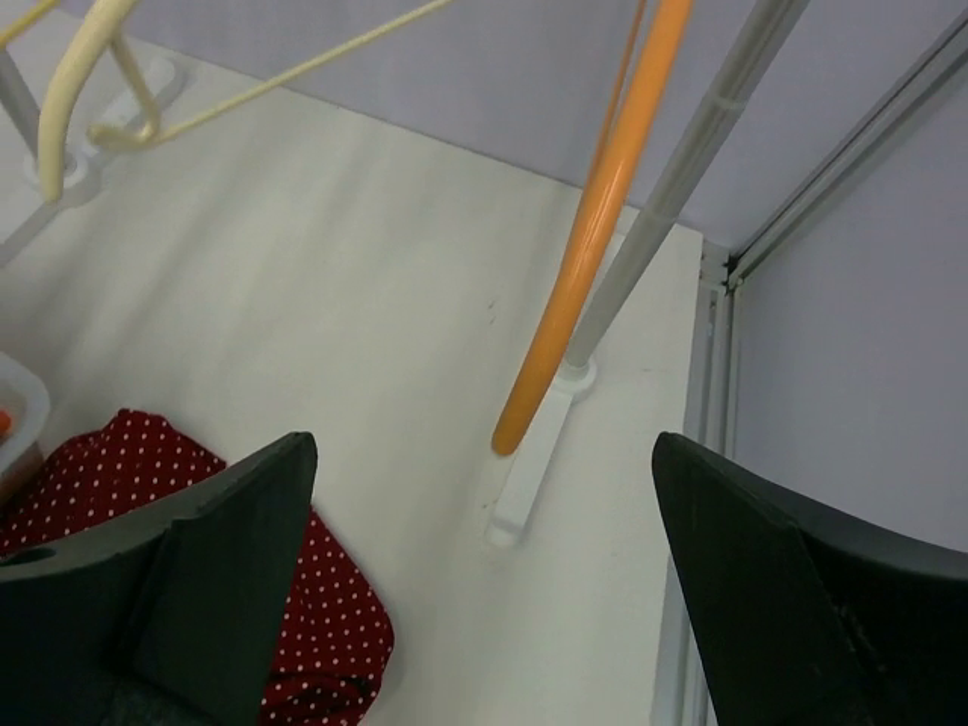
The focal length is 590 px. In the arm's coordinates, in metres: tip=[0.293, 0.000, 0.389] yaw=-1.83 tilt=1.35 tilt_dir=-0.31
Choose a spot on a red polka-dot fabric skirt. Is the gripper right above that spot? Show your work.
Red polka-dot fabric skirt: at (335, 649)
Going straight down, the gripper lands at: (395, 601)
Error right in the image ≈ -0.044 m
Error up in the image ≈ -0.037 m
Image right, in the arm's axes = (cos(yaw), sin(yaw)) = (cos(-1.83), sin(-1.83)) = (-0.256, -0.967)
Image up, in the arm's axes = (-sin(yaw), cos(yaw)) = (0.967, -0.256)
Move = error right × image right + error up × image up = -0.044 × (-0.256, -0.967) + (-0.037) × (0.967, -0.256) = (-0.025, 0.052) m
Goal = tip + move = (0.293, 0.000) + (-0.025, 0.052) = (0.268, 0.052) m
Distance to move = √((-0.025)² + 0.052²) = 0.058 m
Lined up (within 0.02 m)? 0.058 ≥ 0.02, so no
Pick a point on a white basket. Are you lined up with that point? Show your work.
White basket: at (24, 400)
Going straight down, the gripper lands at: (395, 601)
Error right in the image ≈ -0.264 m
Error up in the image ≈ 0.114 m
Image right, in the arm's axes = (cos(yaw), sin(yaw)) = (cos(-1.83), sin(-1.83)) = (-0.256, -0.967)
Image up, in the arm's axes = (-sin(yaw), cos(yaw)) = (0.967, -0.256)
Move = error right × image right + error up × image up = -0.264 × (-0.256, -0.967) + 0.114 × (0.967, -0.256) = (0.178, 0.226) m
Goal = tip + move = (0.293, 0.000) + (0.178, 0.226) = (0.471, 0.226) m
Distance to move = √(0.178² + 0.226²) = 0.288 m
Lined up (within 0.02 m)? 0.288 ≥ 0.02, so no
